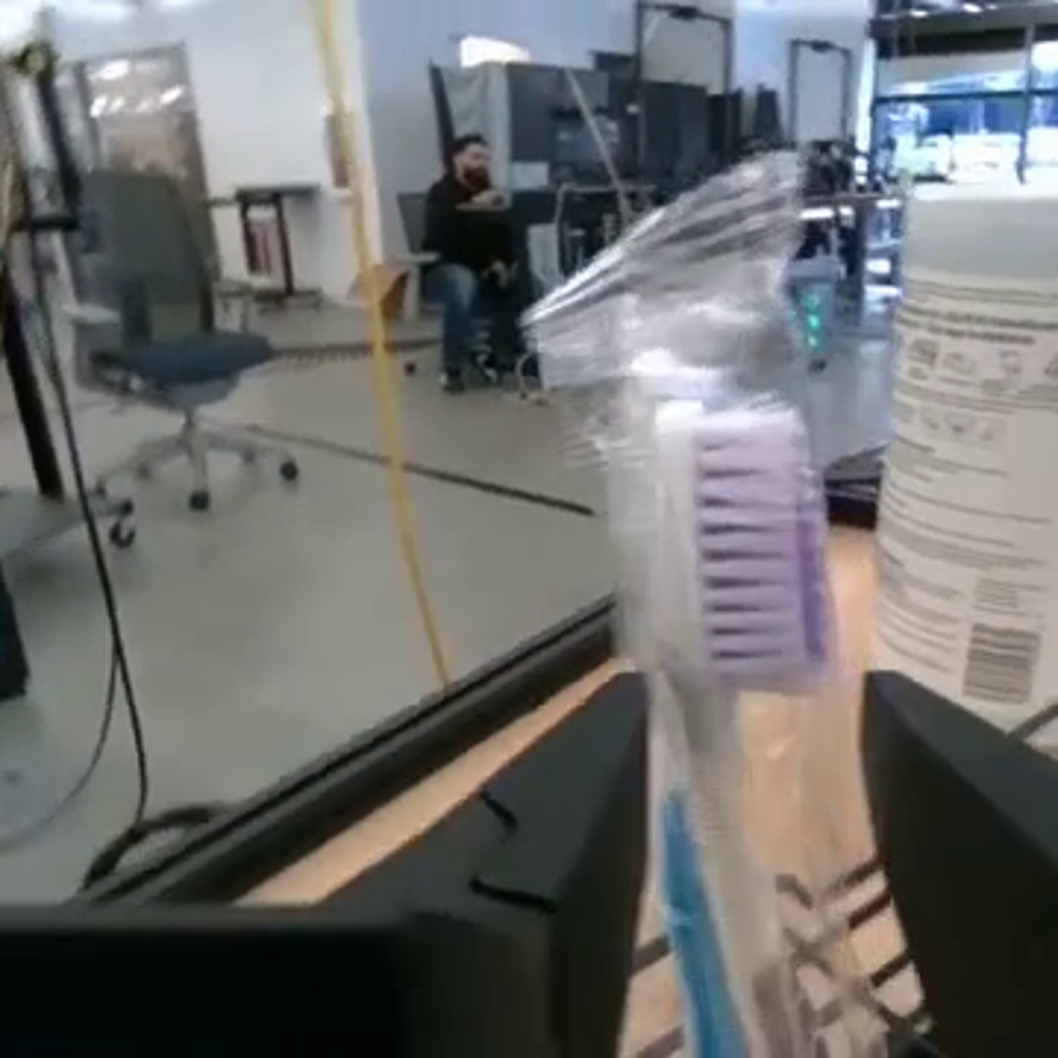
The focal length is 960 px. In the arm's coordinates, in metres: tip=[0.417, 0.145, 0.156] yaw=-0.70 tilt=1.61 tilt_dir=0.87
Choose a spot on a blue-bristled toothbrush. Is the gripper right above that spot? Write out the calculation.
Blue-bristled toothbrush: pixel (736, 630)
Going straight down, the gripper lands at: (750, 704)
Offset right in the image ≈ -0.002 m
Offset up in the image ≈ -0.003 m
Image right, in the arm's axes = (cos(yaw), sin(yaw)) = (cos(-0.70), sin(-0.70)) = (0.765, -0.644)
Image up, in the arm's axes = (-sin(yaw), cos(yaw)) = (0.644, 0.765)
Move = offset right × image right + offset up × image up = -0.002 × (0.765, -0.644) + (-0.003) × (0.644, 0.765) = (-0.003, -0.001) m
Goal = tip + move = (0.417, 0.145) + (-0.003, -0.001) = (0.414, 0.144) m
Length of the move = √((-0.003)² + (-0.001)²) = 0.003 m
Lined up (within 0.02 m)? 0.003 < 0.02, so yes
